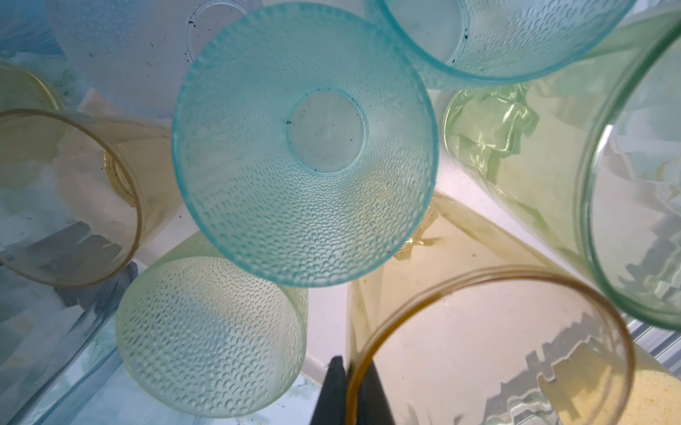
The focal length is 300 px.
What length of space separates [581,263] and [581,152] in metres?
0.028

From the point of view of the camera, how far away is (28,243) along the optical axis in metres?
0.145

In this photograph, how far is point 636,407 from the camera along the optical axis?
23.4cm

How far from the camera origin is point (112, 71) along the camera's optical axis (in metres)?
0.114

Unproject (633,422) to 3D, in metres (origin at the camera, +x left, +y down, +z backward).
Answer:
(-0.231, 0.155, -0.237)

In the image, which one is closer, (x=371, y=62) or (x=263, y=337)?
(x=371, y=62)

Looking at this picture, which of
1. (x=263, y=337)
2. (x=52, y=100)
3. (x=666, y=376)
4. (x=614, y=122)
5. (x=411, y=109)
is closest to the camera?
(x=614, y=122)

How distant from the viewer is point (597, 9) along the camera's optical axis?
7.7 centimetres

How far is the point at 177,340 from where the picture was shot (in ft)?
0.424

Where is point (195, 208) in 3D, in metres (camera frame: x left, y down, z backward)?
(0.044, -0.002, -0.094)

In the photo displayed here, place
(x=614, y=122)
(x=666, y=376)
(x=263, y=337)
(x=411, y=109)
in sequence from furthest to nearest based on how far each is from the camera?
1. (x=666, y=376)
2. (x=263, y=337)
3. (x=411, y=109)
4. (x=614, y=122)

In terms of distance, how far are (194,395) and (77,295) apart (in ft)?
0.326

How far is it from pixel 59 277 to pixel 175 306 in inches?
2.58

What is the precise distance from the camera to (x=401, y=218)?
99 mm

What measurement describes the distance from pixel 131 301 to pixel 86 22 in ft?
0.321

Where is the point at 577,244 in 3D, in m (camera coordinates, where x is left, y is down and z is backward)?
(-0.060, 0.007, -0.075)

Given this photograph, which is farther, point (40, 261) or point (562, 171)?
point (40, 261)

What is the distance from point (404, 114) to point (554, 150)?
42mm

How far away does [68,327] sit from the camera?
0.555ft

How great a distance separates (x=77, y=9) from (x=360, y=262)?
13.1cm

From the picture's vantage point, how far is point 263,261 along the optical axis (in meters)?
0.100

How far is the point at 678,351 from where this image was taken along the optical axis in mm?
263
